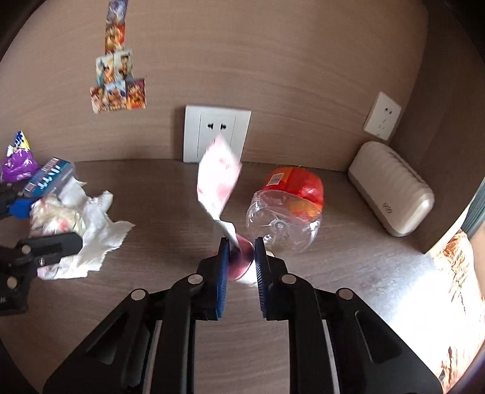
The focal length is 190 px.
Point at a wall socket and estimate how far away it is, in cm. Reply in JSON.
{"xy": [204, 122], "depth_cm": 22.2}
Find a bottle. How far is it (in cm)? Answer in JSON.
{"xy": [283, 214], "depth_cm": 16.8}
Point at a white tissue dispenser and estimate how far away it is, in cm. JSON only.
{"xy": [396, 193], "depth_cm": 21.7}
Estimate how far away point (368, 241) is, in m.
0.215
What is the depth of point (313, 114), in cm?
24.5
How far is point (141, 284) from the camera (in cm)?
12.9
